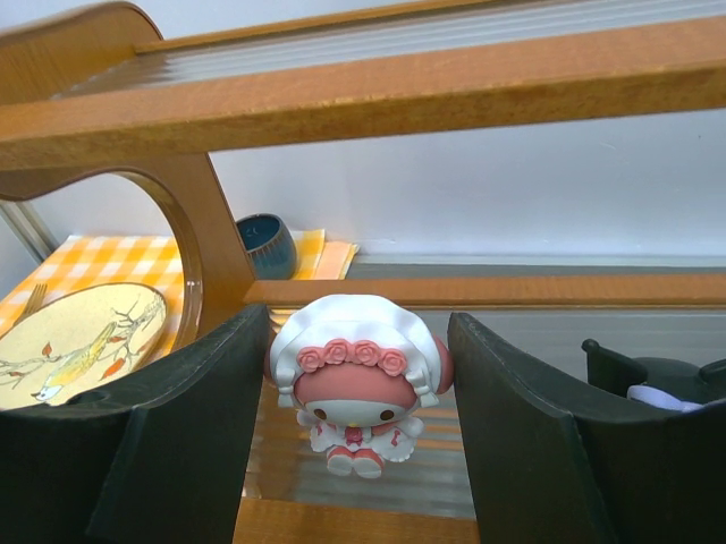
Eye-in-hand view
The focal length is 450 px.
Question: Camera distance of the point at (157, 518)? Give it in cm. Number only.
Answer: 7.6

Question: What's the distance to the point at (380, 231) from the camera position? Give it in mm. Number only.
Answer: 542

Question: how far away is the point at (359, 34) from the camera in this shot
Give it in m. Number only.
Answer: 0.141

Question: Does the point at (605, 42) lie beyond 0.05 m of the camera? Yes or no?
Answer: Yes.

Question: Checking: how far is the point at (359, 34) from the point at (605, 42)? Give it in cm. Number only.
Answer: 8.2

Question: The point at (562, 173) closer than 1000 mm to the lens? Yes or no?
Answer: Yes.

